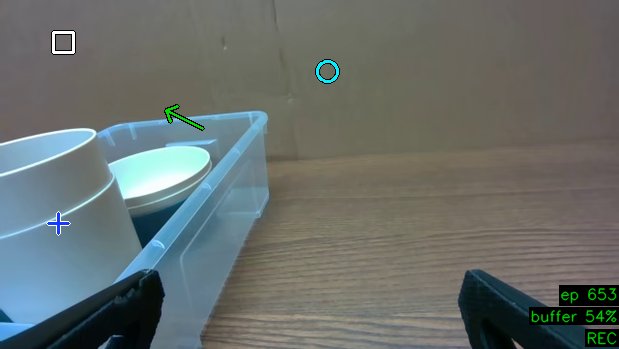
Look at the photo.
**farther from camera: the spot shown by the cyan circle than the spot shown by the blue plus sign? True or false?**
True

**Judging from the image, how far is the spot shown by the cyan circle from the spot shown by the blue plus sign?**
48.0 cm

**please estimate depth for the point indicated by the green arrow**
63.0 cm

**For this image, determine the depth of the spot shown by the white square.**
58.7 cm

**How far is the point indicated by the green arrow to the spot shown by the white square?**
22.0 cm

